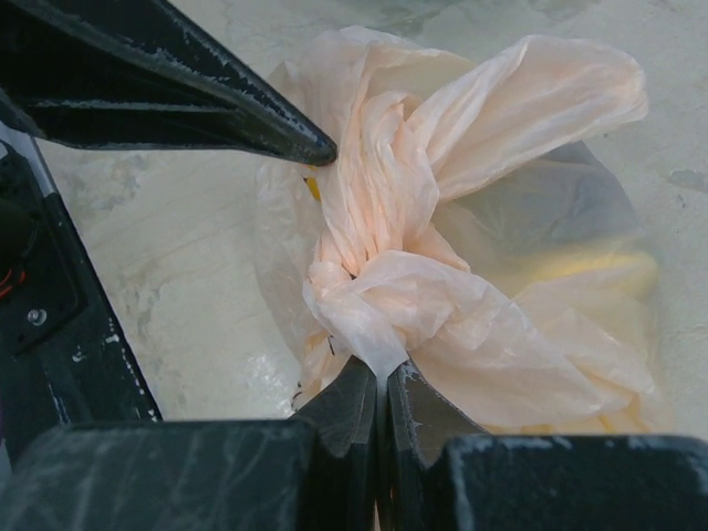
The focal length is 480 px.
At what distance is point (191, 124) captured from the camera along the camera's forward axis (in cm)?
14.4

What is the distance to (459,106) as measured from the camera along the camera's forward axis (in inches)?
6.51

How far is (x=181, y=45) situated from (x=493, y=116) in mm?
114

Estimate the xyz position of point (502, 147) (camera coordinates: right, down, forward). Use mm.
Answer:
(57, -45, 180)

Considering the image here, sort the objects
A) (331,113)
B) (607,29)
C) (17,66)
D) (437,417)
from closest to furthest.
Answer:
(437,417)
(17,66)
(331,113)
(607,29)

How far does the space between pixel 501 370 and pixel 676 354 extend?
7.01 inches

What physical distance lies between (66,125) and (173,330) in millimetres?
251

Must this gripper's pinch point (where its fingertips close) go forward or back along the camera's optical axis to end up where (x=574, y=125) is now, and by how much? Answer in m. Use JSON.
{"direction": "forward", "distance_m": 0.036}

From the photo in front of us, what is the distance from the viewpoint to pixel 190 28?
0.108 metres

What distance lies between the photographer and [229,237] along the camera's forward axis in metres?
0.381

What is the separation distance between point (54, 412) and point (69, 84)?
32.5 centimetres

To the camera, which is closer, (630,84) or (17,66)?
(17,66)

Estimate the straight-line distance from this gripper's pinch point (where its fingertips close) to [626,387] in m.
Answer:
0.096

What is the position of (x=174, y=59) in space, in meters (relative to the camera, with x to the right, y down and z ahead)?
(-0.038, -0.044, 0.107)

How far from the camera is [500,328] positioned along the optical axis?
0.140 m

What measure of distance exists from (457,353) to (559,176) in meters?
0.198

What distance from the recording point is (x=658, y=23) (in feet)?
1.069

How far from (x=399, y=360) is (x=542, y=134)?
0.115 meters

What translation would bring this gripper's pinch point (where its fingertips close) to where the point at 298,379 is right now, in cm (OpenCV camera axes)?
(-4.6, 4.8, 17.5)

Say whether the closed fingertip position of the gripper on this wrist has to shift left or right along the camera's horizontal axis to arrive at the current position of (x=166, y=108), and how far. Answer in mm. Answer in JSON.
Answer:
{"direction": "left", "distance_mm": 59}

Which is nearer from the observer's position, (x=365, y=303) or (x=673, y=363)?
(x=365, y=303)

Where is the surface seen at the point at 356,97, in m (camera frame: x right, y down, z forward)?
(0.001, -0.057, 0.165)

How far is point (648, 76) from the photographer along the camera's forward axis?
1.034 feet

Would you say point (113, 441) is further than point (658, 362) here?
No

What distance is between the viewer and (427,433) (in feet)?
0.248

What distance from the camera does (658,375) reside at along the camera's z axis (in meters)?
0.247

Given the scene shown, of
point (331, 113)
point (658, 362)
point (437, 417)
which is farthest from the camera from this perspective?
point (658, 362)
